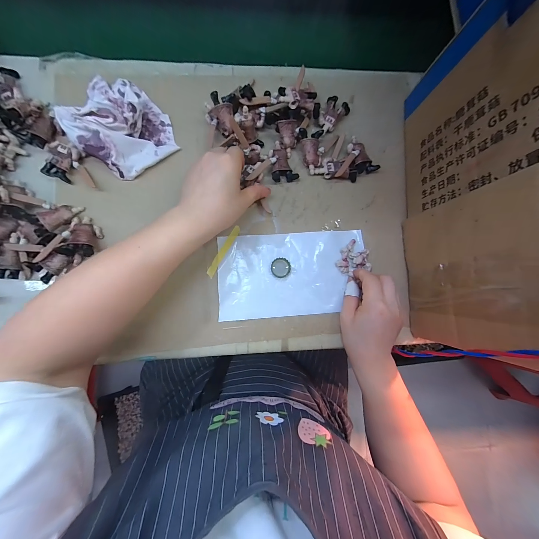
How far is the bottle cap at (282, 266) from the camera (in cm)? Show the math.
Endpoints: (280, 257), (280, 278)
Physical size ≈ 3.1 cm
Size in the image = 278 − 257 = 21 px
Focal length ≈ 230 px
Distance from the camera = focal length × physical size ÷ size in the image = 230 × 3.1 ÷ 21 = 34.0 cm
